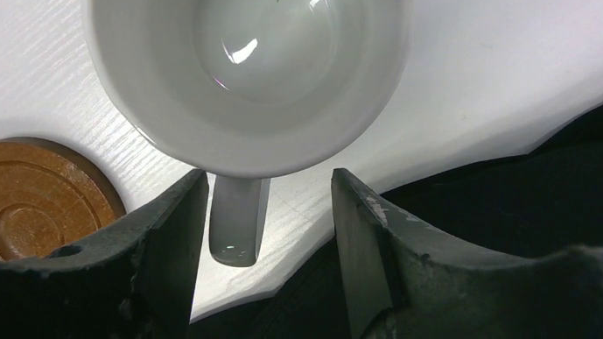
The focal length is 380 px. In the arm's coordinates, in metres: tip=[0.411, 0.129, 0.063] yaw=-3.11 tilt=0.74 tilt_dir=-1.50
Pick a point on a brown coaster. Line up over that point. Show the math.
Brown coaster: at (21, 196)
Spot straight below the gripper: (268, 177)
Error right in the image: about -0.135 m
Error up in the image: about -0.024 m
Image right, in the arm's axes = (cos(yaw), sin(yaw)) = (cos(-3.11), sin(-3.11)) = (-1.000, -0.032)
Image up, in the arm's axes = (-sin(yaw), cos(yaw)) = (0.032, -1.000)
Move = error right * image right + error up * image up = -0.135 * (-1.000, -0.032) + (-0.024) * (0.032, -1.000) = (0.134, 0.028) m
New position = tip + move = (0.411, 0.129) + (0.134, 0.028) = (0.545, 0.157) m
Length of the move = sqrt(0.134^2 + 0.028^2) = 0.137 m
Lined up to begin with (within 0.02 m)? 0.137 >= 0.02, so no
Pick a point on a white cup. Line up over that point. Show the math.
White cup: at (245, 10)
Spot straight below the gripper: (268, 177)
Error right in the image: about -0.011 m
Error up in the image: about 0.068 m
Image right, in the arm's axes = (cos(yaw), sin(yaw)) = (cos(-3.11), sin(-3.11)) = (-1.000, -0.032)
Image up, in the arm's axes = (-sin(yaw), cos(yaw)) = (0.032, -1.000)
Move = error right * image right + error up * image up = -0.011 * (-1.000, -0.032) + 0.068 * (0.032, -1.000) = (0.013, -0.068) m
New position = tip + move = (0.411, 0.129) + (0.013, -0.068) = (0.424, 0.061) m
Length of the move = sqrt(0.013^2 + (-0.068)^2) = 0.069 m
Lined up to begin with (within 0.02 m)? 0.069 >= 0.02, so no
